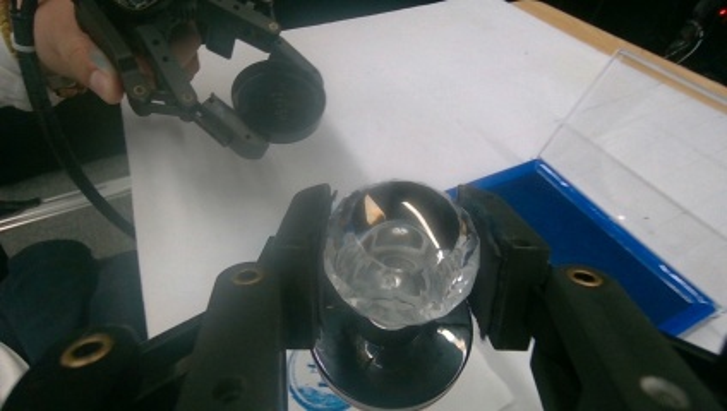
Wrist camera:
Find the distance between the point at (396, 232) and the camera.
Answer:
8.6 cm.
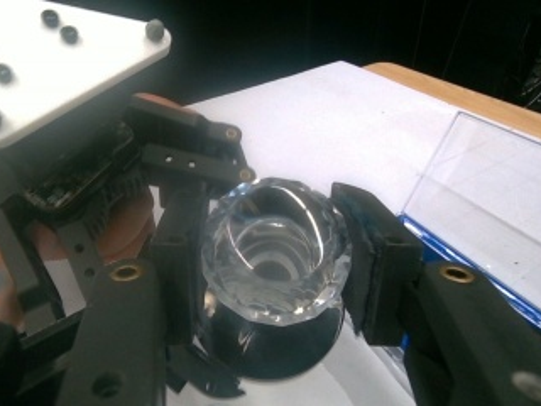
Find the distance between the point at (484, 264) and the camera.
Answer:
27.2 cm.
